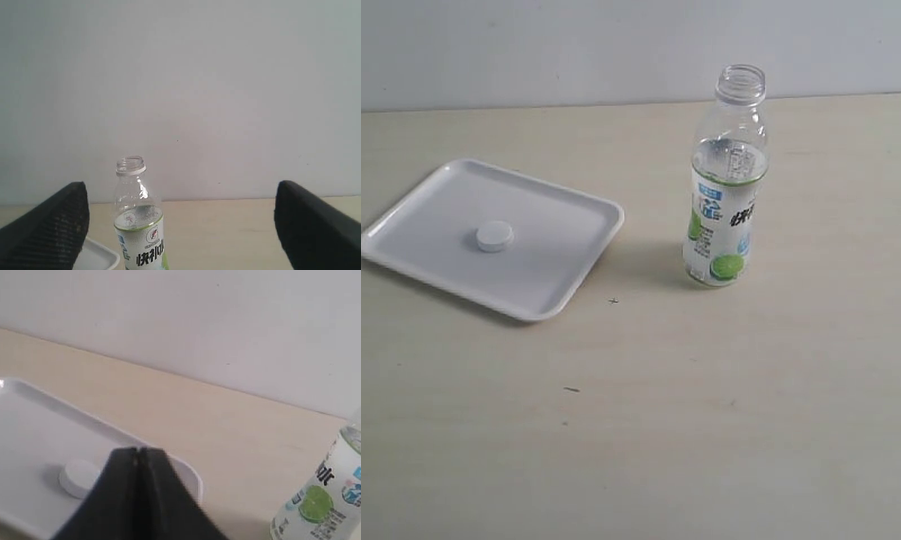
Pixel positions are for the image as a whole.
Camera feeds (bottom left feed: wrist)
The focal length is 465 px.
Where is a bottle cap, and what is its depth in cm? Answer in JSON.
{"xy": [76, 478], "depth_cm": 42.8}
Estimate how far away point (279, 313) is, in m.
0.741
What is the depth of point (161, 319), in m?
0.711
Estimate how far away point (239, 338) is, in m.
0.756
